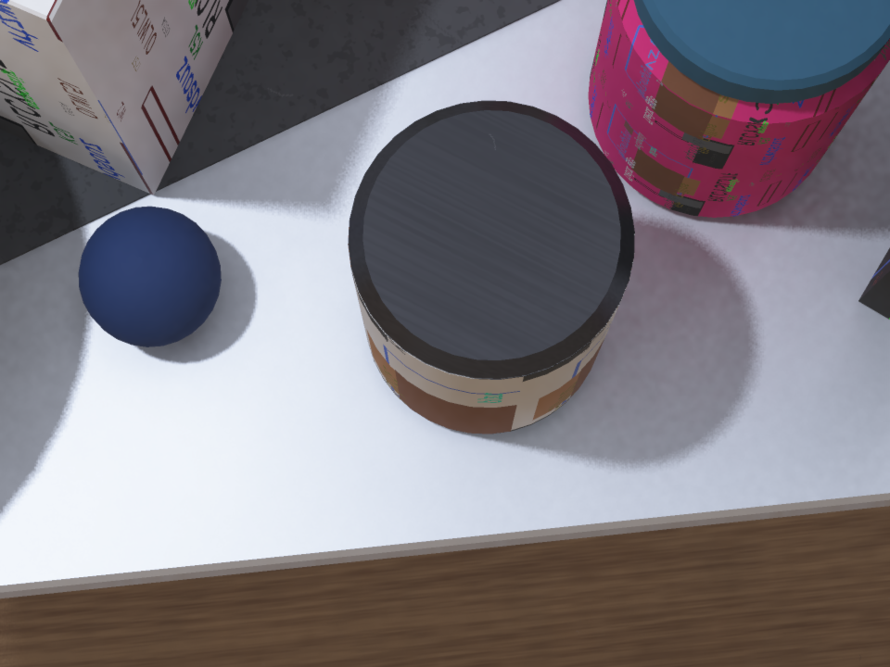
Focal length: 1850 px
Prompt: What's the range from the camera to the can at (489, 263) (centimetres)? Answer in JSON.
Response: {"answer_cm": 47.2}

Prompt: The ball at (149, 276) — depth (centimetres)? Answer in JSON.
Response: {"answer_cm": 54.1}

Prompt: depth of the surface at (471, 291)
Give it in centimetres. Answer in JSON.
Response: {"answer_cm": 47.1}

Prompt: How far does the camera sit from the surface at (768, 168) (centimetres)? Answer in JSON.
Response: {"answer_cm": 53.0}

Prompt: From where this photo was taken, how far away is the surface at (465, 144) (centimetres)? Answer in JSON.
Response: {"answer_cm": 47.8}

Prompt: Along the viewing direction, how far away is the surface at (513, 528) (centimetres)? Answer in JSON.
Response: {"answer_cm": 56.9}

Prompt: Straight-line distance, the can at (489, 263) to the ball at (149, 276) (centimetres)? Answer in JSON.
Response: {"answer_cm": 11.9}

